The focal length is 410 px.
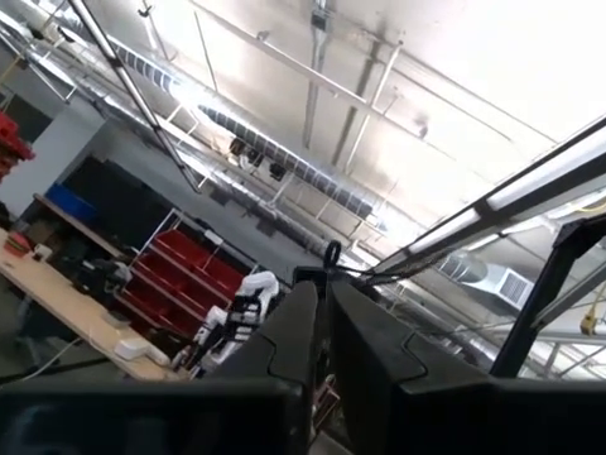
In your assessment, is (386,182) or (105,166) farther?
(105,166)

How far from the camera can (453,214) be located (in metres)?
2.43

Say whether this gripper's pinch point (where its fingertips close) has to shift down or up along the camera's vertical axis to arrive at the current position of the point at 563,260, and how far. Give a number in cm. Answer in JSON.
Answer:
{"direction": "down", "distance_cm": 4.8}

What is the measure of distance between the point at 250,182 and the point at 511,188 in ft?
11.98

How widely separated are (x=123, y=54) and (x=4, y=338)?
117.26 inches

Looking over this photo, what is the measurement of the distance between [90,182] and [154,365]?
11.012 feet

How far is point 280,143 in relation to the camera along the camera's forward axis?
13.726ft

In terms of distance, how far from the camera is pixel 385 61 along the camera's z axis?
108.51 inches

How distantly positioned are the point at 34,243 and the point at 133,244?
190.0 cm

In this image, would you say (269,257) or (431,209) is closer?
(431,209)

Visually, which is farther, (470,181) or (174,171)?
(174,171)

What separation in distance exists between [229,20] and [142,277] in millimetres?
2780

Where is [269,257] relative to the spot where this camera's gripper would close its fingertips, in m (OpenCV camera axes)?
(-0.427, 0.347, 4.954)

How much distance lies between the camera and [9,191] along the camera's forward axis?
15.114 ft

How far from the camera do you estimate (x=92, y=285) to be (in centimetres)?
292.3

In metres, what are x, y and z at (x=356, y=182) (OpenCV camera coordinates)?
(0.552, -0.466, 4.294)

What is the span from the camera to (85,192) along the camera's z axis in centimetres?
480.4

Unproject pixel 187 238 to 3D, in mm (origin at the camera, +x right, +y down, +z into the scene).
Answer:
(-1367, 126, 4781)

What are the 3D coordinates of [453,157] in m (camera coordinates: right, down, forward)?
(1.133, -0.528, 3.126)

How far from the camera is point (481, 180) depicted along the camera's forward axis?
3.15 m

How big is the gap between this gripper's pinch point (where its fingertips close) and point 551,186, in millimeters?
1751

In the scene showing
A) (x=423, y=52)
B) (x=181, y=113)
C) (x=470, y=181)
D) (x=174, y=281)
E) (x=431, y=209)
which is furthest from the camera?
(x=181, y=113)

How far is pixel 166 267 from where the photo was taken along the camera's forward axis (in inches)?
180.88

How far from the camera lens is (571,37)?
1945mm

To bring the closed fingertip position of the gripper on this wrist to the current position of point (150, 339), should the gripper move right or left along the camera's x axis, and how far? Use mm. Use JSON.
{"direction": "left", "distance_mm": 1007}

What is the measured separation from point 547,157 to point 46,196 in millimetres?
4851

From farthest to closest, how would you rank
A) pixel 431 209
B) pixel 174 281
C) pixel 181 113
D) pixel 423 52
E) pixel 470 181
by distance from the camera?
pixel 181 113 > pixel 174 281 > pixel 431 209 > pixel 470 181 > pixel 423 52
